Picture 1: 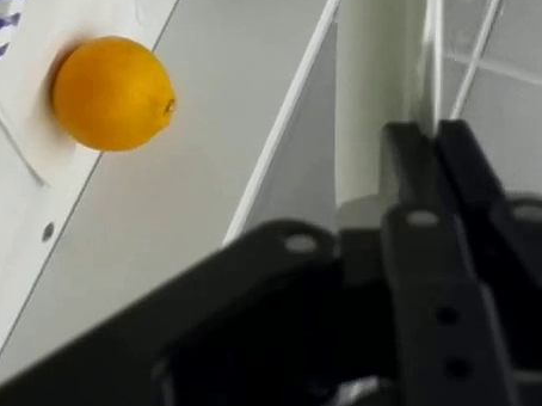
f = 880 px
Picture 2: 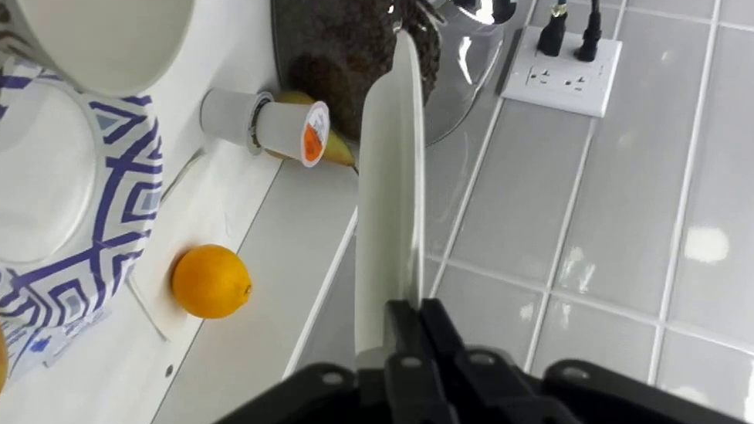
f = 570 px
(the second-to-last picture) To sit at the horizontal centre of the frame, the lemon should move right.
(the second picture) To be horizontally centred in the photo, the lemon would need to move right.
